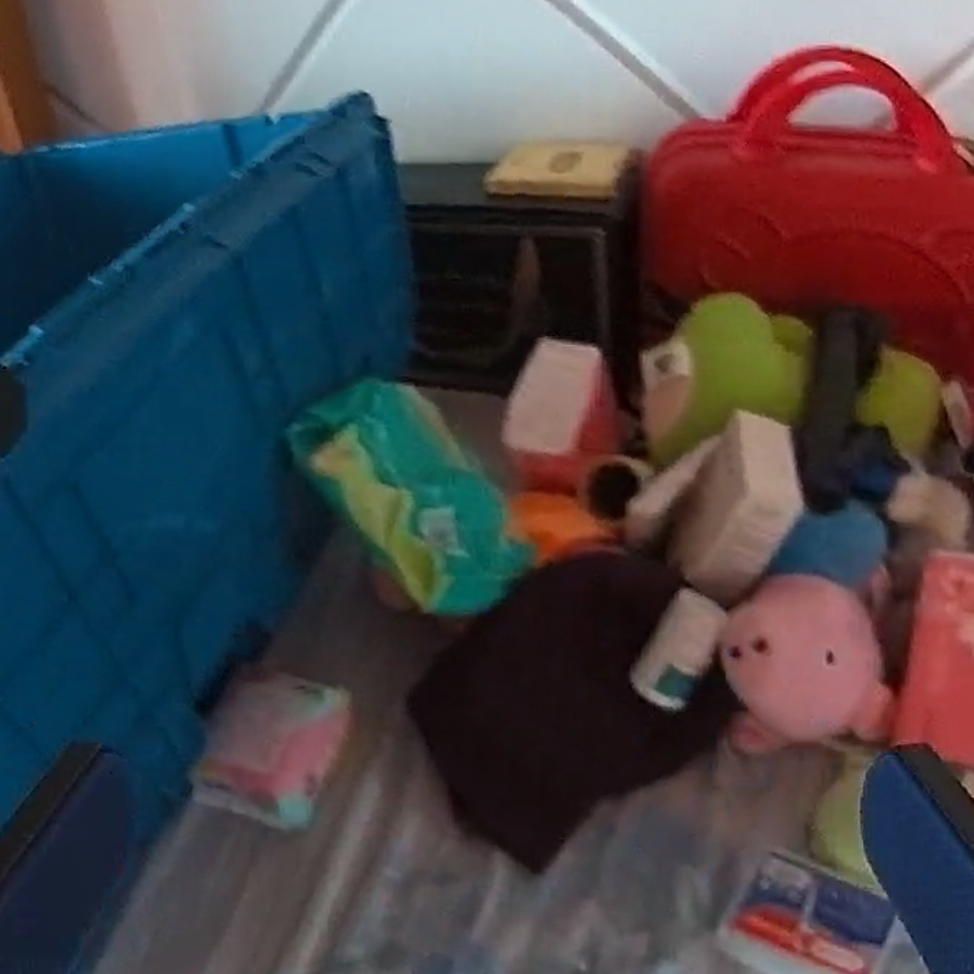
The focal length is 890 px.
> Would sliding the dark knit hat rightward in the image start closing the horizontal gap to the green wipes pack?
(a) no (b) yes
(a) no
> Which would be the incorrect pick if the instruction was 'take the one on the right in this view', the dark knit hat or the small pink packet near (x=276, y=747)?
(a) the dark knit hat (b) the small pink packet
(b) the small pink packet
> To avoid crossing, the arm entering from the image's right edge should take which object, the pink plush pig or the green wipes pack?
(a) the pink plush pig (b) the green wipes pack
(a) the pink plush pig
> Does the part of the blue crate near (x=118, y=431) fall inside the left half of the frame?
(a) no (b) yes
(b) yes
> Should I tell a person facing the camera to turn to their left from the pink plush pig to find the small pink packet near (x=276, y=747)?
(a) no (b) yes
(a) no
